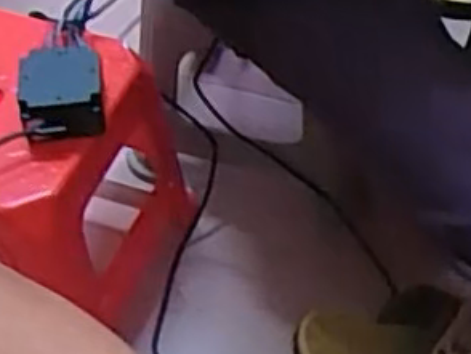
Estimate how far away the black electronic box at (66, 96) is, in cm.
88.8
